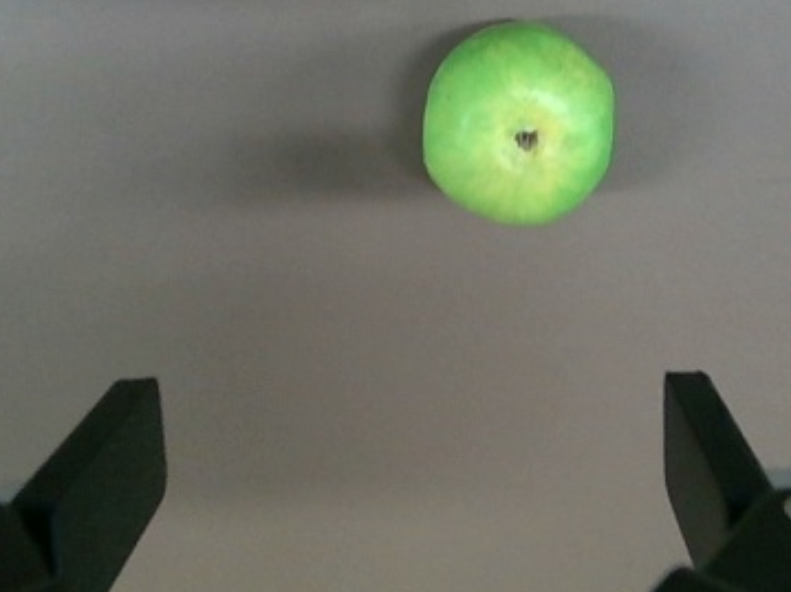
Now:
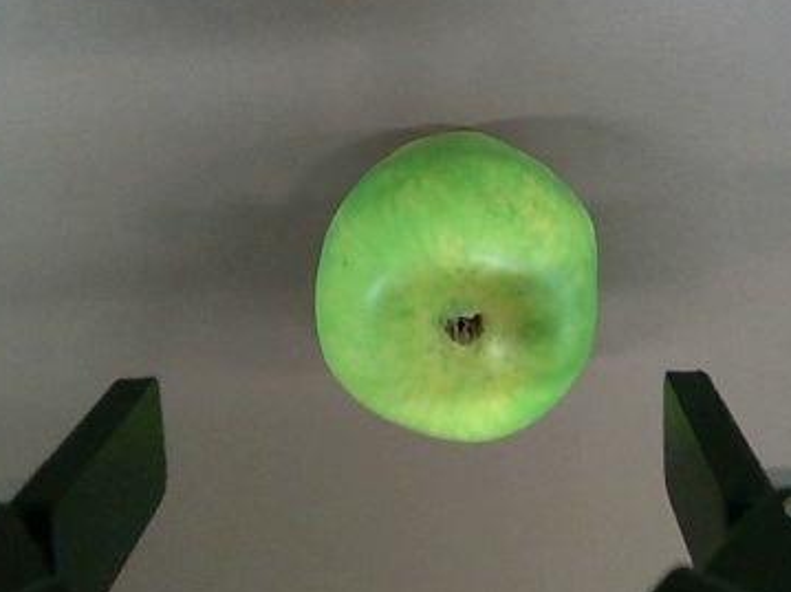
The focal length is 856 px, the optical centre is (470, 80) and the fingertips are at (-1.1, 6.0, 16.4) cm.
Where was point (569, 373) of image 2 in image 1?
[594, 174]
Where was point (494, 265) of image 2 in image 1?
[547, 97]
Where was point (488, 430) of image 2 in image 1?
[539, 210]
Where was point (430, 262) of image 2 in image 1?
[506, 94]
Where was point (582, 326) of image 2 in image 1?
[604, 143]
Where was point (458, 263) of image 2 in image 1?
[524, 94]
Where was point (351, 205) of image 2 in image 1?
[451, 61]
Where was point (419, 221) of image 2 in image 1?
[499, 68]
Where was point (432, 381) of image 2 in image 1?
[504, 173]
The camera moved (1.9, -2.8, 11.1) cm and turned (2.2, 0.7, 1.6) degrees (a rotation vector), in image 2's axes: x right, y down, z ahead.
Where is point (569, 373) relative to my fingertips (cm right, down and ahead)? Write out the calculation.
Same point in image 1: (594, 174)
Lens distortion: small
With the camera's turn undone = (594, 174) rotated by (-2.2, -0.7, -1.6) degrees = (587, 204)
Shift in y = 204 - 373 = -169 px
Pixels from centre = 204 - 80 = 124 px
Depth = (focal length * move down - pixels from centre * move ahead) / shift = (856 * (-2.8) - 124 * 11.1) / (-169) = (-2396.8 - 1376.4) / (-169) = -3773.2 / (-169) = 22.3 cm
Right of the camera = (x - centre x) * depth / focal length = (569 - 470) * 22.3 / 856 = 2.6 cm
Down from the camera = (y - centre y) * depth / focal length = (373 - 80) * 22.3 / 856 = 7.6 cm
Offset = (right, down, depth) - fingertips = (2.6, 7.6, 22.3) - (-1.1, 6.0, 16.4) = (3.7, 1.6, 5.9) cm
If I closed now, would that point be between the fingertips? no
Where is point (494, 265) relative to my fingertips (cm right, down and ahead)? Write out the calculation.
Same point in image 1: (547, 97)
Lens distortion: small
With the camera's turn undone = (547, 97) rotated by (-2.2, -0.7, -1.6) degrees = (537, 128)
Shift in y = 128 - 265 = -137 px
Pixels from centre = 128 - 80 = 48 px
Depth = (focal length * move down - pixels from centre * move ahead) / shift = (856 * (-2.8) - 48 * 11.1) / (-137) = (-2396.8 - 532.8) / (-137) = -2929.6 / (-137) = 21.4 cm
Right of the camera = (x - centre x) * depth / focal length = (494 - 470) * 21.4 / 856 = 0.6 cm
Down from the camera = (y - centre y) * depth / focal length = (265 - 80) * 21.4 / 856 = 4.6 cm
Offset = (right, down, depth) - fingertips = (0.6, 4.6, 21.4) - (-1.1, 6.0, 16.4) = (1.7, -1.4, 5.0) cm
If I closed now, would that point be between the fingertips? no
